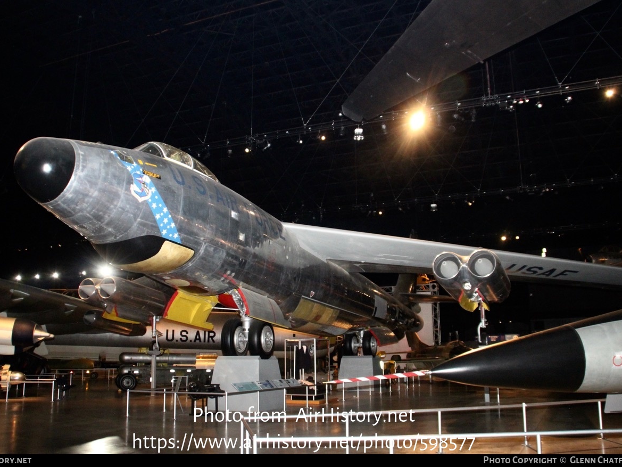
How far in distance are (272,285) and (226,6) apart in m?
7.56

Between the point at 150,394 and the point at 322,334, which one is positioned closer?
the point at 322,334

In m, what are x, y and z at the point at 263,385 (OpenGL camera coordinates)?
(-0.91, -2.89, -9.52)

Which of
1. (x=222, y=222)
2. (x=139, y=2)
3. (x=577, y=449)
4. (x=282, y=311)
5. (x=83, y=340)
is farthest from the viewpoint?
(x=83, y=340)

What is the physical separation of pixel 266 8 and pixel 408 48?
388 cm

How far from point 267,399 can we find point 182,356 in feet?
32.1

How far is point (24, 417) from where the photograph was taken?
32.6ft

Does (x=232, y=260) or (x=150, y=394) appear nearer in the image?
(x=232, y=260)

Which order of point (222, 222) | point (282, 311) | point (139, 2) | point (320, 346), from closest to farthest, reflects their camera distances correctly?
point (222, 222) < point (282, 311) < point (139, 2) < point (320, 346)

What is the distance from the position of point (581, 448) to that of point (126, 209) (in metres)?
6.39

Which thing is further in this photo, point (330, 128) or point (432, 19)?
point (330, 128)

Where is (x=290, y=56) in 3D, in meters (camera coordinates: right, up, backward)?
(-0.62, 5.24, -14.81)

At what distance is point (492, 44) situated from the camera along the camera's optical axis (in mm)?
11735

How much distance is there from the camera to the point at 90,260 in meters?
29.4

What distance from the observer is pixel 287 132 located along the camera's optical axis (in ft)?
57.0

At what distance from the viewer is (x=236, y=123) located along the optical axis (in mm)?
17620

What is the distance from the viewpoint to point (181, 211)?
7360 millimetres

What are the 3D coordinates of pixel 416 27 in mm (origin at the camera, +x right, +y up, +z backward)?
(2362, 4607, -11262)

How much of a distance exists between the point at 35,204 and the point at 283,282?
19.4 m

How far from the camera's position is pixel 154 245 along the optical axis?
7.14 meters

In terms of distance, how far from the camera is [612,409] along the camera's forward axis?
233 inches

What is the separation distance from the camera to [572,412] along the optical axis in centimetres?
987

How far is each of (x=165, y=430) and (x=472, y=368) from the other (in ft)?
17.7
